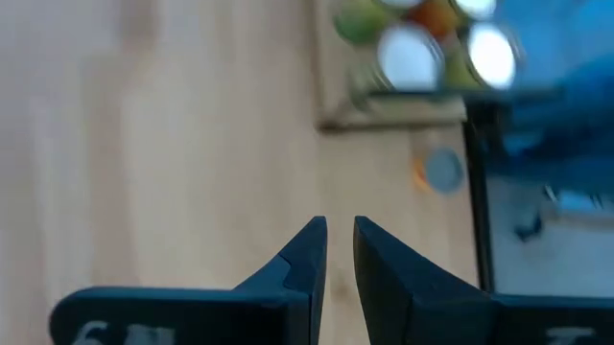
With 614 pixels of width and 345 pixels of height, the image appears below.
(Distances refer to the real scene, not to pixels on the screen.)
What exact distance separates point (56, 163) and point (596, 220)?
5.332 ft

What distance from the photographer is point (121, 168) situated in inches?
14.67

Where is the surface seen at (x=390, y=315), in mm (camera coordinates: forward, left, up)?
(69, -18, -31)

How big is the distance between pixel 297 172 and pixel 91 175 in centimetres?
24.9

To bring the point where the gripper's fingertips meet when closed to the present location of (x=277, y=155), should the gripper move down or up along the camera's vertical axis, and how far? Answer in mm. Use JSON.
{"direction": "up", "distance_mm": 45}

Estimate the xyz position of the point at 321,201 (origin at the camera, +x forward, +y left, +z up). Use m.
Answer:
(0.425, -0.016, -0.036)

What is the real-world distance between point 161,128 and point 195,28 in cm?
13.7

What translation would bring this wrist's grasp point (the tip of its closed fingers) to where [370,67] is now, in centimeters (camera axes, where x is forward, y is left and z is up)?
(20.8, -5.2, 13.0)

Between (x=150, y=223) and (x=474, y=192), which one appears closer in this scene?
(x=150, y=223)

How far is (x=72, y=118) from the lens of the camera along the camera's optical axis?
36.3cm

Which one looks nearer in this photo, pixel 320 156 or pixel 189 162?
pixel 189 162

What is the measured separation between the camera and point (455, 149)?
1.554ft

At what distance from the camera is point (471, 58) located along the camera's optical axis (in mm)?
318

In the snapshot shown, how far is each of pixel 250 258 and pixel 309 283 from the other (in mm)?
359

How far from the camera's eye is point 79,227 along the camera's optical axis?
360 mm

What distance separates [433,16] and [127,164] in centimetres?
39.6

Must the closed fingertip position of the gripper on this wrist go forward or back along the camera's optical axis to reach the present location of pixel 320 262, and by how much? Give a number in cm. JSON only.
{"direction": "back", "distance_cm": 3.7}

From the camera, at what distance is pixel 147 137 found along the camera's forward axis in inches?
14.97

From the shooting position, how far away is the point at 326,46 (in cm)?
38.9

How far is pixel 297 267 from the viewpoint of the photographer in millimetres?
67

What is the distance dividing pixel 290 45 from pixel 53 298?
42.2 centimetres

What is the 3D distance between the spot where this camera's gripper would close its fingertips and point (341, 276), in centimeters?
34.0

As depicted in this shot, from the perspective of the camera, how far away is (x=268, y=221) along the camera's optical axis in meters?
0.408

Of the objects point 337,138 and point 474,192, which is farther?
point 474,192

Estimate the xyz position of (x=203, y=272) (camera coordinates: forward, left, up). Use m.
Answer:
(0.388, 0.133, -0.122)
